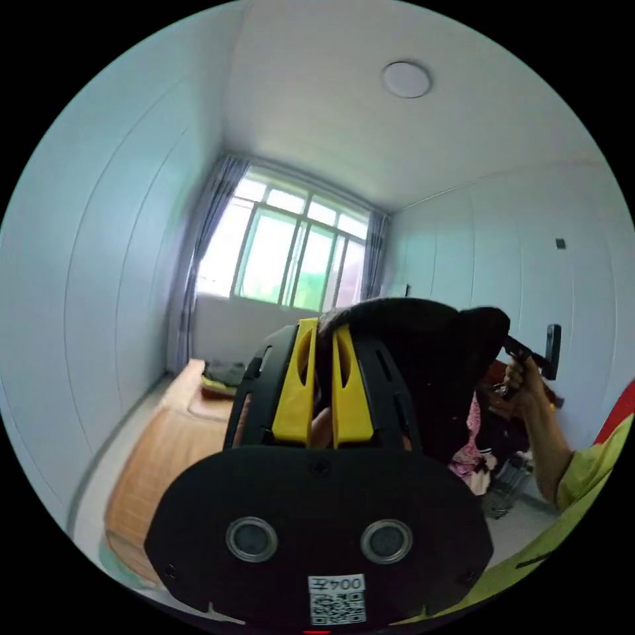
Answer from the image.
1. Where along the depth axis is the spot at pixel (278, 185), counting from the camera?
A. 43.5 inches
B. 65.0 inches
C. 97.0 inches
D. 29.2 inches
C. 97.0 inches
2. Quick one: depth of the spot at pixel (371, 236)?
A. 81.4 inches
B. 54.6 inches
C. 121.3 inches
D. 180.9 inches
C. 121.3 inches
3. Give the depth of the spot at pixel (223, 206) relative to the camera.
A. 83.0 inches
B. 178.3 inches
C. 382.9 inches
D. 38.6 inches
A. 83.0 inches
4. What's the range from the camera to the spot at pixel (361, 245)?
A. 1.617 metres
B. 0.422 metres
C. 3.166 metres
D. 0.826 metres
C. 3.166 metres
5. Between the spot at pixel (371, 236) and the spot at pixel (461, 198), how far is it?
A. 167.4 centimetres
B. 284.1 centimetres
A. 167.4 centimetres
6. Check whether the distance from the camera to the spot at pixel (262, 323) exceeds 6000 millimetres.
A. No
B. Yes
A. No
